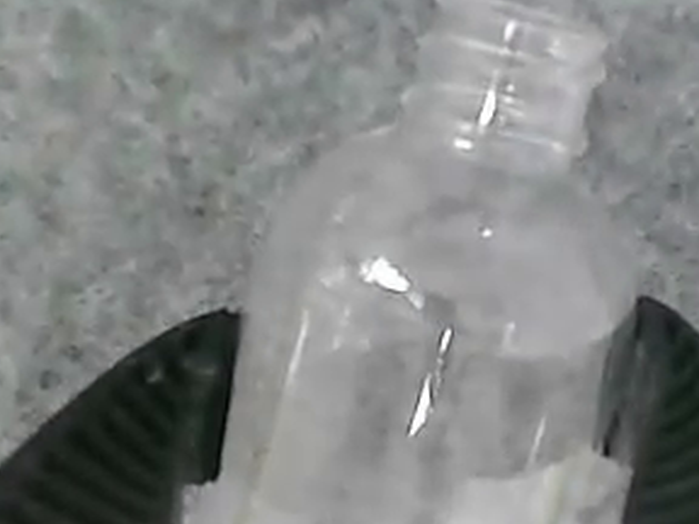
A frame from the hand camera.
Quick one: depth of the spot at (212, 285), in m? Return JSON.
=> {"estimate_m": 0.154}
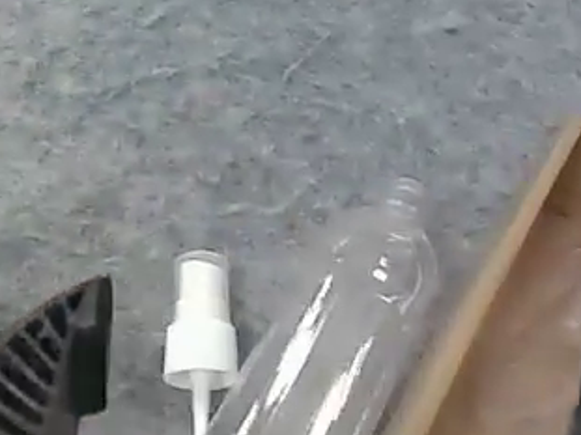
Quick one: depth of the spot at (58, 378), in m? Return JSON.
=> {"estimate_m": 0.108}
